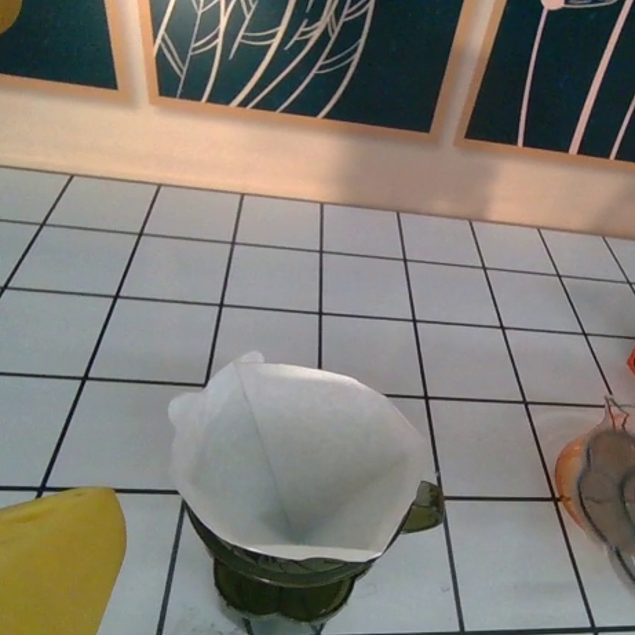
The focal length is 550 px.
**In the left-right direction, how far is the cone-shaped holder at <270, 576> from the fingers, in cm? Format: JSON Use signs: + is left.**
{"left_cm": 4.7}

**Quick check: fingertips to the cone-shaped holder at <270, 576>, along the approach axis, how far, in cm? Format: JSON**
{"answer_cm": 7.7}

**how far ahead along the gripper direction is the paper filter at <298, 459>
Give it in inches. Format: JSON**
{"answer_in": 5.9}

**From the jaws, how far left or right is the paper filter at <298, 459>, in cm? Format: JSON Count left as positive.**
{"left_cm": 4.6}

